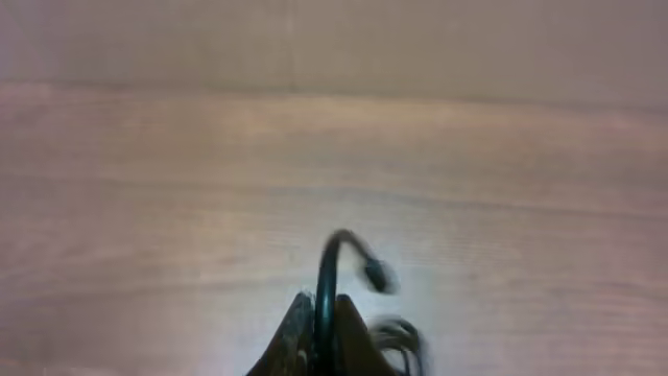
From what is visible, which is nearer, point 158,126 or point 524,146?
point 524,146

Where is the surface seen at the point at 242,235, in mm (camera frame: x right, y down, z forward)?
(-103, 58, 398)

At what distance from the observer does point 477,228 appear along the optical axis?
39.7 cm

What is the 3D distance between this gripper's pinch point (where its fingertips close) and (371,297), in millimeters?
282

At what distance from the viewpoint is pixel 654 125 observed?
466mm

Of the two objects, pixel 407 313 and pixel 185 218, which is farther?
pixel 185 218

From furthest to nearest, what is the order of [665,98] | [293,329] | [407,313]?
[665,98]
[407,313]
[293,329]

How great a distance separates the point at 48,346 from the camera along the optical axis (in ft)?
1.12

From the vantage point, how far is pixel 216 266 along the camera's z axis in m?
0.38

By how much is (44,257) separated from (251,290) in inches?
9.79

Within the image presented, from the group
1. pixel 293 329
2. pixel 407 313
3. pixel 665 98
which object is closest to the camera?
pixel 293 329

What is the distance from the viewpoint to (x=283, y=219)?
0.41 m

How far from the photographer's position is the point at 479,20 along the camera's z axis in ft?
1.28

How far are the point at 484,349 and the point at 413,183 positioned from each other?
197 millimetres

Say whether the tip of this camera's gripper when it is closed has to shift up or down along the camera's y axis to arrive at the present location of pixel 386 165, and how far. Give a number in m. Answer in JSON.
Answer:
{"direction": "up", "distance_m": 0.062}

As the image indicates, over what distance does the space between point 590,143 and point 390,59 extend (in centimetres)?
29.3

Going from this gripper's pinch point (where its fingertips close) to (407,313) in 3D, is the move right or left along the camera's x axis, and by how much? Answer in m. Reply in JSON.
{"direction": "right", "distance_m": 0.080}

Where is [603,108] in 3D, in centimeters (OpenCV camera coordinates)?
(39.3, -11.3, 48.3)

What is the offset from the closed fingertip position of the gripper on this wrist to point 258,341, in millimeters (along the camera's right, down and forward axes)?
(-73, 122, 247)

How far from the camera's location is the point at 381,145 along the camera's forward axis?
45.7cm

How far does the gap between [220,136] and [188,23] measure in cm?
14.5

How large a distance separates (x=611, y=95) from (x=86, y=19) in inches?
27.85

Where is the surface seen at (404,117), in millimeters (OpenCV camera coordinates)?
(105, -97, 480)

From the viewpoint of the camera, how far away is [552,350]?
13.11 inches

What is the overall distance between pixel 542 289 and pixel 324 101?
361 millimetres

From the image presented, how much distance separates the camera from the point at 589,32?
0.39 metres

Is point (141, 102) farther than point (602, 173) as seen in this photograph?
Yes
